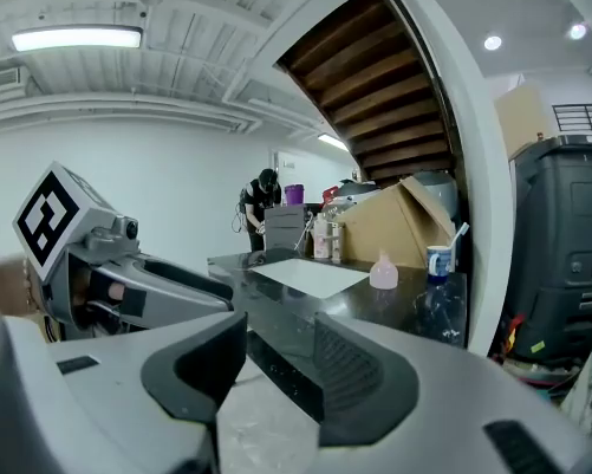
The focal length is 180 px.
Judging by depth only, is the point at (266, 214) nearer to the viewer than the point at (326, 149)? Reply YES or NO.
YES
The point at (308, 115) — depth?
Approx. 2.78 m
Which of these two is further from the camera: the point at (259, 77), the point at (171, 229)?
The point at (171, 229)
camera to the point at (285, 78) longer than camera to the point at (332, 215)? Reply YES or NO.
YES
Q: distance between the point at (326, 149) and the point at (259, 77)?
Approx. 2.79 m
